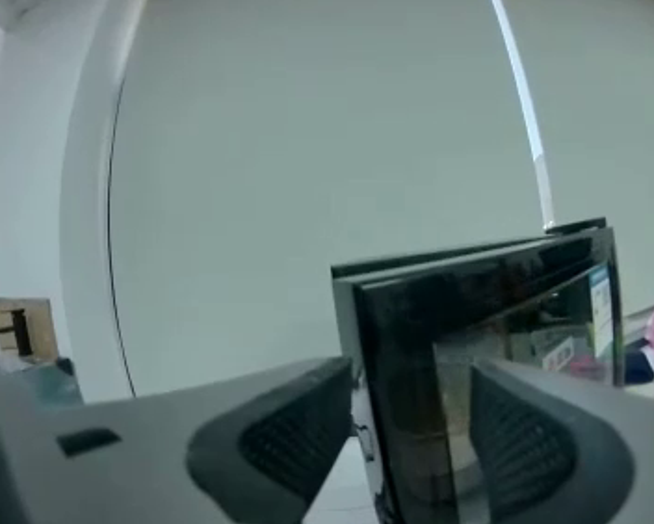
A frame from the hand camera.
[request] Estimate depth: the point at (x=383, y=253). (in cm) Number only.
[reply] 90.6
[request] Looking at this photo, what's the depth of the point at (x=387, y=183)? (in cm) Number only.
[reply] 89.0
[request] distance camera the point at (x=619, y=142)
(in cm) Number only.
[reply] 69.6
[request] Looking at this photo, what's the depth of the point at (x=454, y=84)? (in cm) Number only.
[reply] 82.5
